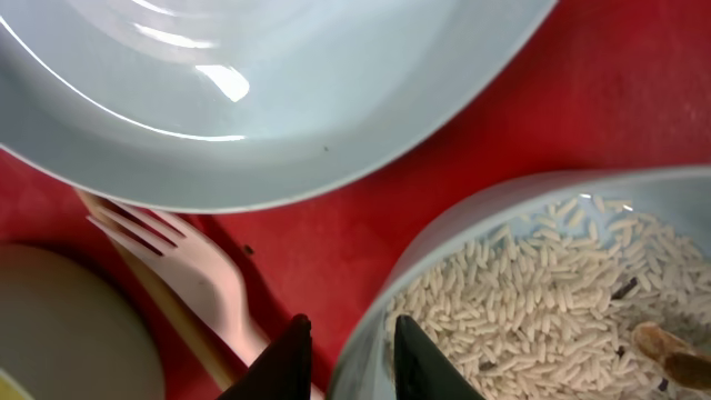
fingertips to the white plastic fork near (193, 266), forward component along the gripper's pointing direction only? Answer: 2.8 centimeters
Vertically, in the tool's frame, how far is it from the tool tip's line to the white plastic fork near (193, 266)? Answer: 0.1 centimeters up
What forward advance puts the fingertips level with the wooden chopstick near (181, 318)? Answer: 2.4 centimeters
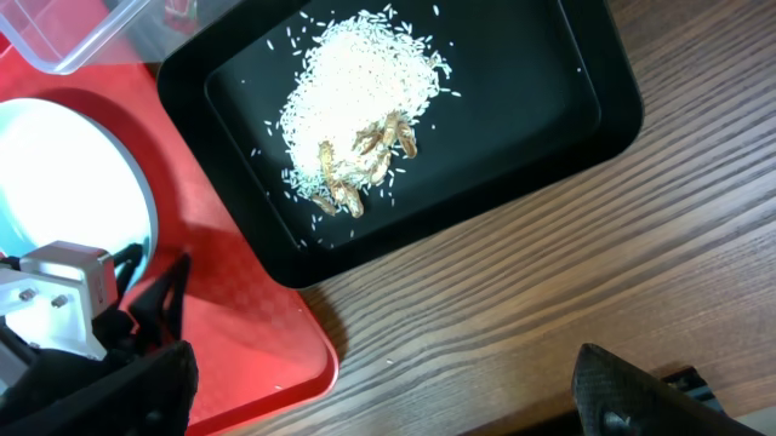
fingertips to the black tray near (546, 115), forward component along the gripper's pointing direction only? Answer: 19.8 centimeters
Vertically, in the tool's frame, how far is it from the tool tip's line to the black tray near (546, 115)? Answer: 2.4 centimeters up
